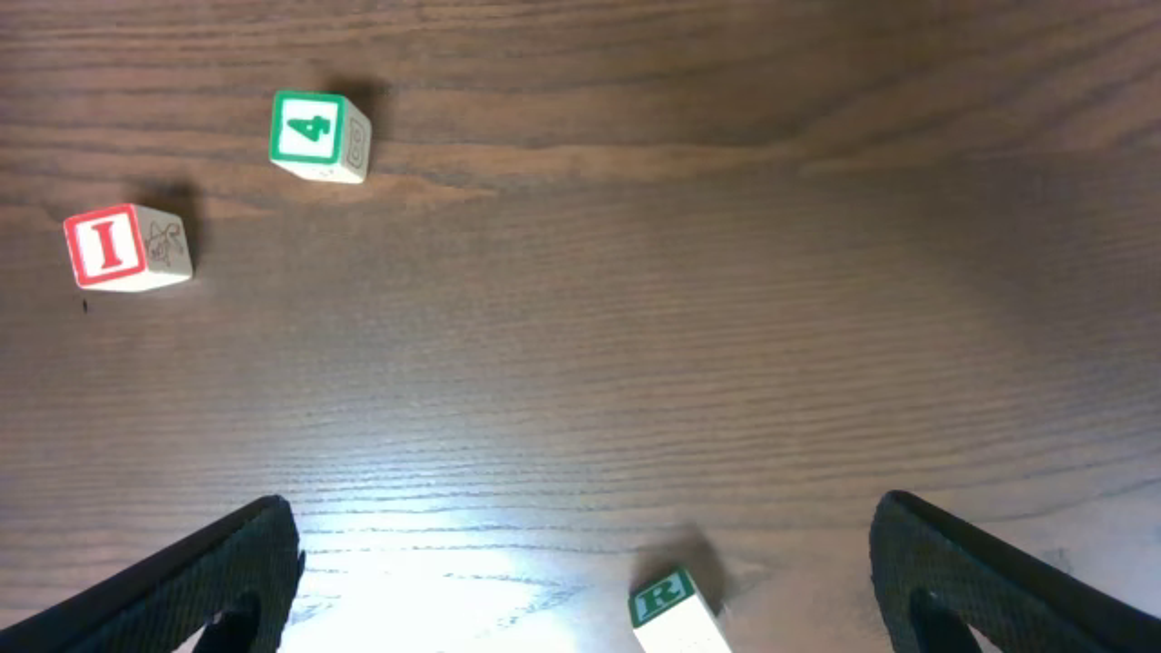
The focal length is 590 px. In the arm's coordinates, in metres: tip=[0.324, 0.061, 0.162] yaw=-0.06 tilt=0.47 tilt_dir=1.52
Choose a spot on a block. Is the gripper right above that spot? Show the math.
Block: pixel (320, 129)
Where the gripper would land: (579, 418)
Error right in the image ~ -0.106 m
Error up in the image ~ 0.120 m
Image right, in the arm's axes = (cos(yaw), sin(yaw)) = (cos(-0.06), sin(-0.06)) = (0.998, -0.060)
Image up, in the arm's axes = (-sin(yaw), cos(yaw)) = (0.060, 0.998)
Move = error right * image right + error up * image up = -0.106 * (0.998, -0.060) + 0.120 * (0.060, 0.998) = (-0.099, 0.126) m
Goal = tip + move = (0.324, 0.061) + (-0.099, 0.126) = (0.225, 0.187) m
Length of the move = sqrt((-0.099)**2 + 0.126**2) = 0.160 m
Lined up (within 0.02 m)? 0.160 >= 0.02, so no
